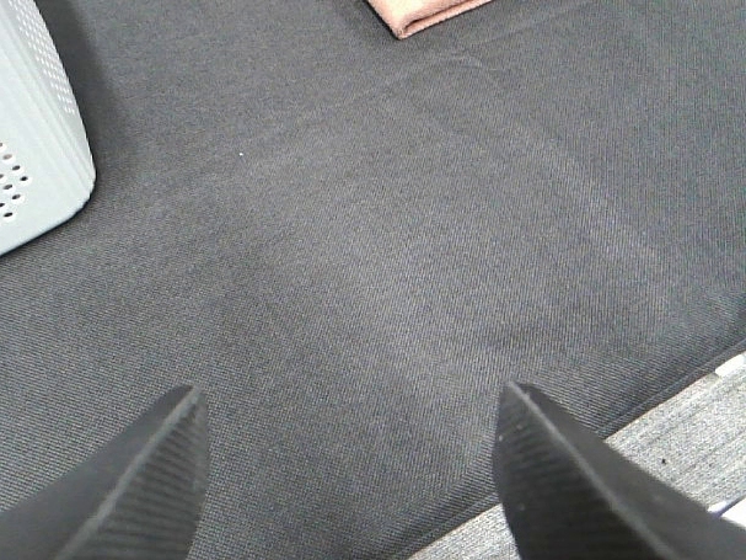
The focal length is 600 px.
* **Wrist camera up/down from the gripper axis toward the basket located at column 15, row 137:** up
* **the basket located at column 15, row 137 L/R of the jaws:** left
* **forward gap from fingertips along the tool axis to the basket located at column 15, row 137 (inches):** 10
